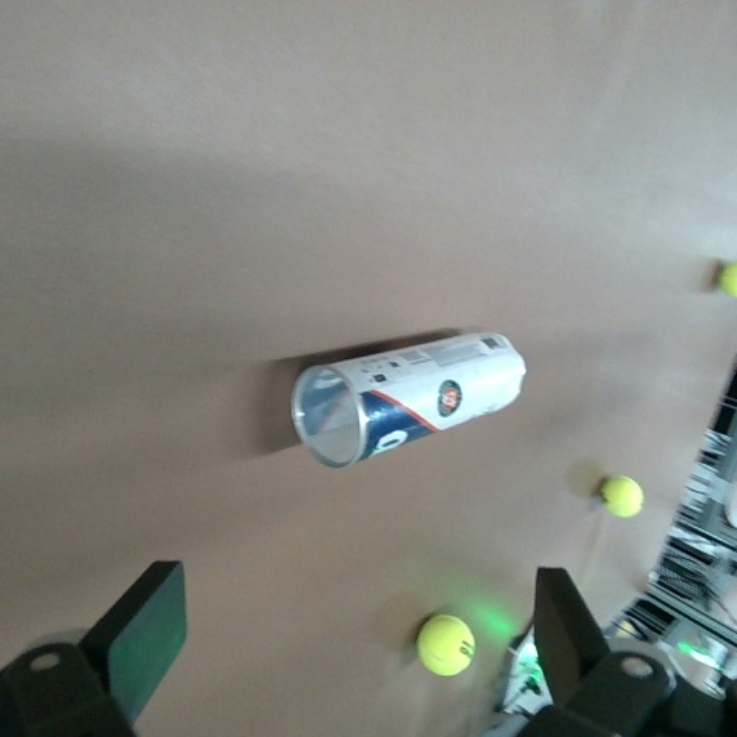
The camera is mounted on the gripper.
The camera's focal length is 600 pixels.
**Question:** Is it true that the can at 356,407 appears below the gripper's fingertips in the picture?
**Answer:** no

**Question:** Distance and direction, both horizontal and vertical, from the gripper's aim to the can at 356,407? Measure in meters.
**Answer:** 0.017 to the left and 0.020 up

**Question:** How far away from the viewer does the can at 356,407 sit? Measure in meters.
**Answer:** 0.399

